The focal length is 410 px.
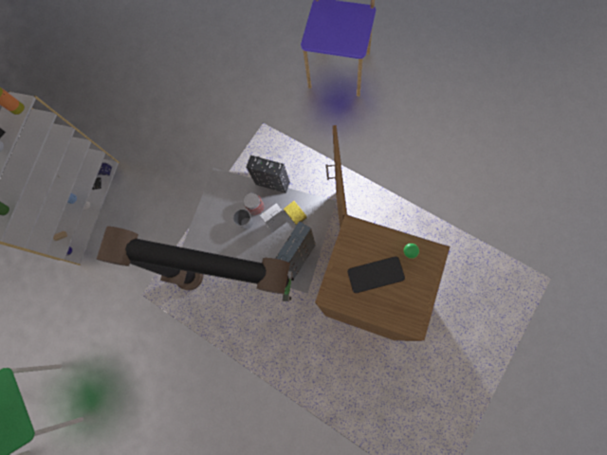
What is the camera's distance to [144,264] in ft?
4.52

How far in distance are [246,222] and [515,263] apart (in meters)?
1.20

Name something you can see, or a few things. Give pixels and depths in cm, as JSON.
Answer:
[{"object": "jar", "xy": [253, 204], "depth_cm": 182.2}, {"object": "box", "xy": [268, 173], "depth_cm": 173.9}, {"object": "phone", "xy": [376, 274], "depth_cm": 116.5}]

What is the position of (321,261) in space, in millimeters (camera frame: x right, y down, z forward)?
(78, 150, 1826)

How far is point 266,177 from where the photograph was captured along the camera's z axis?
5.902 feet

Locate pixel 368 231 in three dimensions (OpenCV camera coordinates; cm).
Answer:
(19.2, 1.3, 120.9)

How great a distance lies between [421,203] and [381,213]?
3.550 ft

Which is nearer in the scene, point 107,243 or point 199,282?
point 107,243

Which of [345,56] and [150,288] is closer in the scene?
[150,288]

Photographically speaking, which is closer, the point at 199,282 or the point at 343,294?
the point at 343,294

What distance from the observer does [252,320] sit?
5.855 ft

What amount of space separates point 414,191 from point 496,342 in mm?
1390

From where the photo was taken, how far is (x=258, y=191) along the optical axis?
1943 millimetres

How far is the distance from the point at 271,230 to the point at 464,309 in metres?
0.90

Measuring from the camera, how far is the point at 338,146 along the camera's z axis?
1.29 meters

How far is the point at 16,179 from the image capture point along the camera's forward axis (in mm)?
2361

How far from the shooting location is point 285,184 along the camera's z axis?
185.3 cm

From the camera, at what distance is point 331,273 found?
1.19m
